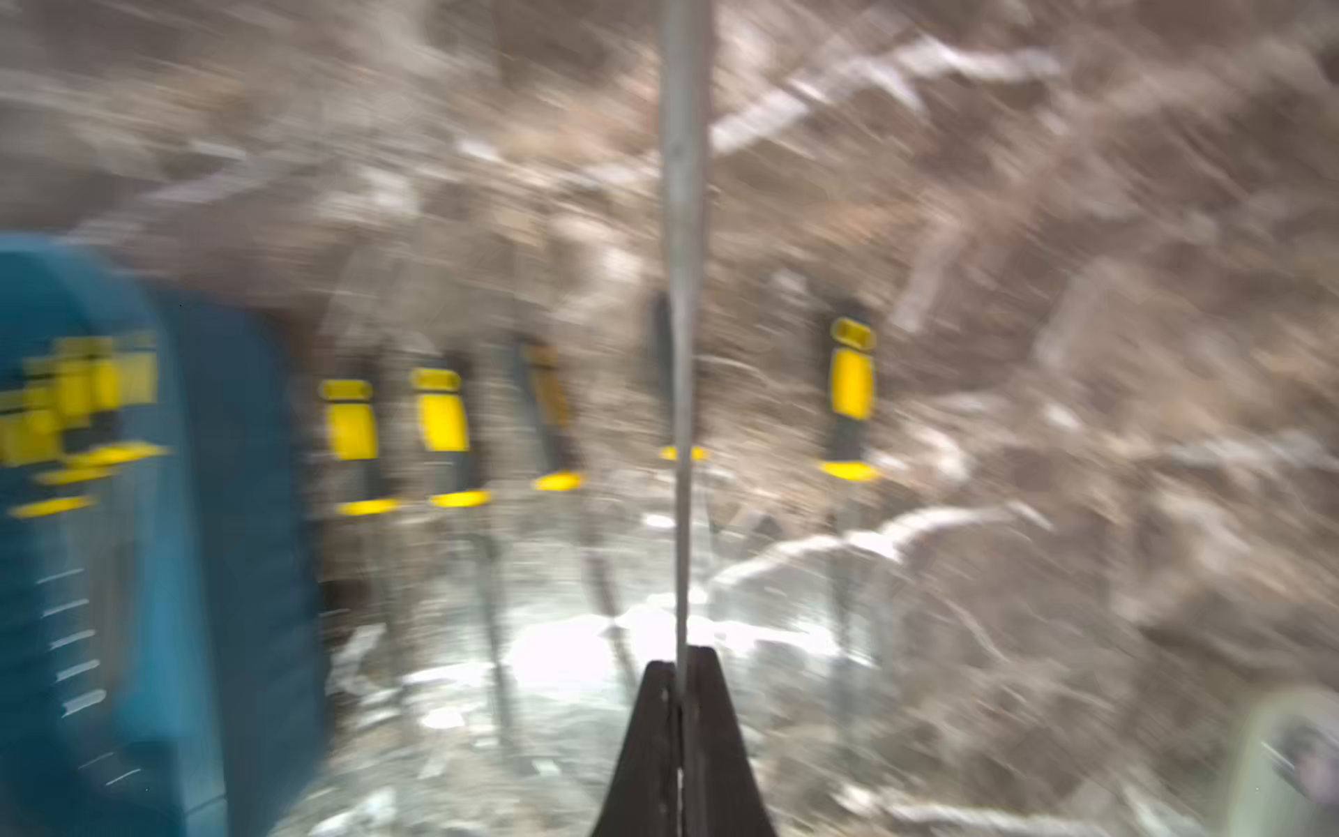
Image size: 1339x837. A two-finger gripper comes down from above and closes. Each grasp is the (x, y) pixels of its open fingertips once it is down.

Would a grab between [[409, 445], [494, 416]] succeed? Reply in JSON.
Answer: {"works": true}

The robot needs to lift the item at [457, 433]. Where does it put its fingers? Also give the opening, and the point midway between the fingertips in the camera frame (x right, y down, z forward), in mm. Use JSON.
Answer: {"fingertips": [[436, 327], [465, 543]], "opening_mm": 89, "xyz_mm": [-93, 7, 204]}

